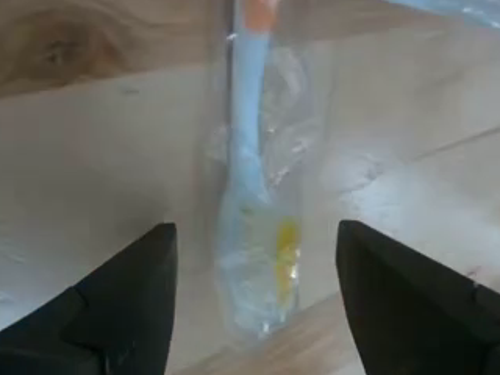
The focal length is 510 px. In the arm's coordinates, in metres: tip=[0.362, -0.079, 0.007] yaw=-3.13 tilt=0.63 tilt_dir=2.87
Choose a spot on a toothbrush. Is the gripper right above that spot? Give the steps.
Toothbrush: pixel (257, 230)
Spot straight below the gripper: (225, 208)
Gap right in the image ≈ 0.010 m
Gap up in the image ≈ -0.011 m
Image right, in the arm's axes = (cos(yaw), sin(yaw)) = (cos(-3.13), sin(-3.13)) = (-1.000, -0.012)
Image up, in the arm's axes = (-sin(yaw), cos(yaw)) = (0.012, -1.000)
Move = gap right × image right + gap up × image up = 0.010 × (-1.000, -0.012) + (-0.011) × (0.012, -1.000) = (-0.010, 0.011) m
New position = tip + move = (0.362, -0.079) + (-0.010, 0.011) = (0.352, -0.068) m
Distance to move = √((-0.010)² + 0.011²) = 0.015 m
Lined up (within 0.02 m)? 0.015 < 0.02, so yes
